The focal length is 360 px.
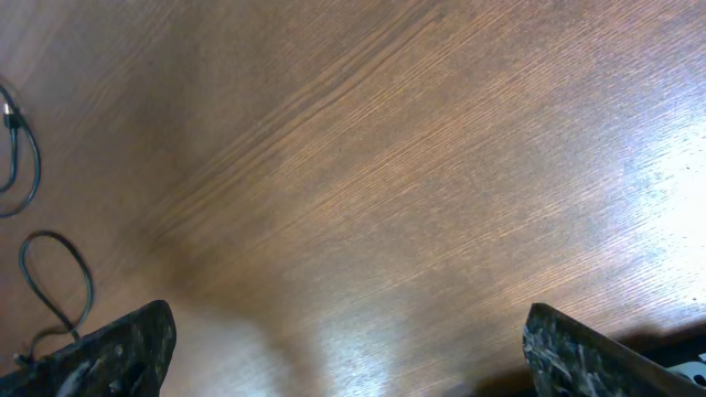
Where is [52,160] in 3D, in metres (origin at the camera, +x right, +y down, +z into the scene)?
(-0.398, -0.049, 0.474)

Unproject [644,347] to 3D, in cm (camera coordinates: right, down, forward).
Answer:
(24.4, 12.5, 29.4)

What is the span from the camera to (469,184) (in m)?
0.307

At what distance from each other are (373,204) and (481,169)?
0.101m

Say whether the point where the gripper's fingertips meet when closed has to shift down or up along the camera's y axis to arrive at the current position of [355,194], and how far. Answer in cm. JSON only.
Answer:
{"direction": "up", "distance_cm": 3.7}

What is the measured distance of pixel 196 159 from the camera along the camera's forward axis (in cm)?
39.5

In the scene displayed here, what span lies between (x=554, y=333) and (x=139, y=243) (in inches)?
19.30

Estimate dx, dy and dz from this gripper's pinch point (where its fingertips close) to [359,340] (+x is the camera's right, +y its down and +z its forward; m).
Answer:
(0.010, 0.118, 0.287)

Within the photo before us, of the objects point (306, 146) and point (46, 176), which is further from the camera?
point (46, 176)

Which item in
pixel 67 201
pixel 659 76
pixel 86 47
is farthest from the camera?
pixel 67 201

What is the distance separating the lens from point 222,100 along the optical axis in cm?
36.7

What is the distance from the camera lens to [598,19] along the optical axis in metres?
0.252

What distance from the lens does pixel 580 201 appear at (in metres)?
0.283

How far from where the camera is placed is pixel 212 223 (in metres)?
0.409

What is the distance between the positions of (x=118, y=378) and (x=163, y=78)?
383mm

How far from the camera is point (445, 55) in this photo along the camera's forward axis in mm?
290

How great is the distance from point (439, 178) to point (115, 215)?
16.12 inches

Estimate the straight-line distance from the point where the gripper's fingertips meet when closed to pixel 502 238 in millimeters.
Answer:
252

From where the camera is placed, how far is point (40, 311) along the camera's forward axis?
1.853 feet

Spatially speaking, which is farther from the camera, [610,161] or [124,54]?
[124,54]

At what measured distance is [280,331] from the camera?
1.360 feet

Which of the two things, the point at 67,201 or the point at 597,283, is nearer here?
the point at 597,283

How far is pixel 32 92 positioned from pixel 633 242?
676 mm

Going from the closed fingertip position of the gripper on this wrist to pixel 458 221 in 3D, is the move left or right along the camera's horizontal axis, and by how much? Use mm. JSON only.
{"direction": "right", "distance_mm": 96}

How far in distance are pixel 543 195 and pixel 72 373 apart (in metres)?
0.310

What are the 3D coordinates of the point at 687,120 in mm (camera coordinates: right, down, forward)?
(238, -54, 250)

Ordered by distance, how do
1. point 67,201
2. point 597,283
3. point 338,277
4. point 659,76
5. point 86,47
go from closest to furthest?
point 659,76
point 597,283
point 338,277
point 86,47
point 67,201
